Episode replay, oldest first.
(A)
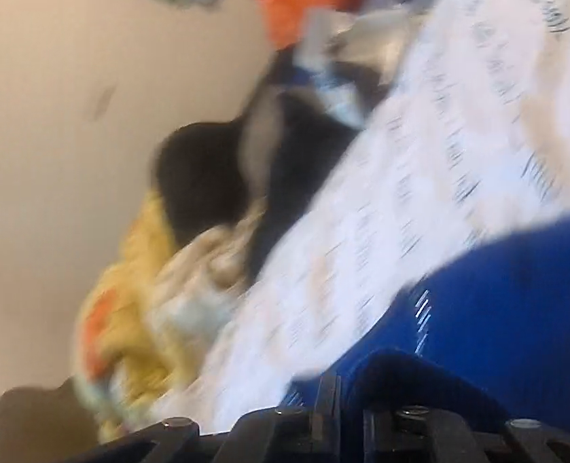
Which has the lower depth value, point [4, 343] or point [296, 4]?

point [296, 4]

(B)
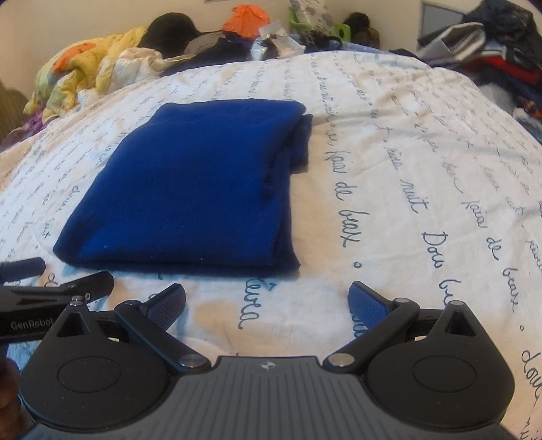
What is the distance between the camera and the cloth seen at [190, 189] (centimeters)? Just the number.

19

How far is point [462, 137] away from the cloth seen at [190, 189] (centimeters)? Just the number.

37

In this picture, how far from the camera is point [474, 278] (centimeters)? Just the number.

14

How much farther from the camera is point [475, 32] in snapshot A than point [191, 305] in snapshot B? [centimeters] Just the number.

27

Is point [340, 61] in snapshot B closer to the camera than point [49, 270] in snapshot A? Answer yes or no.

Yes

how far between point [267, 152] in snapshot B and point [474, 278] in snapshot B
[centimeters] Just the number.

19

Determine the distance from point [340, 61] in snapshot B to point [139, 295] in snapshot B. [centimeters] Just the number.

74

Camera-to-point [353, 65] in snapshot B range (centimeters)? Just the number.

55

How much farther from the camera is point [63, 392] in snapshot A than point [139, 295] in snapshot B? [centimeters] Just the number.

183

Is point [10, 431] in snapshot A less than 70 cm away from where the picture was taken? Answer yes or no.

No

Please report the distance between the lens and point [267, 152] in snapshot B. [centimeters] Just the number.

21

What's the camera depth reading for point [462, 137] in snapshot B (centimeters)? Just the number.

27

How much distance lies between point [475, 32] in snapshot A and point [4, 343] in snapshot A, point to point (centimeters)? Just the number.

268

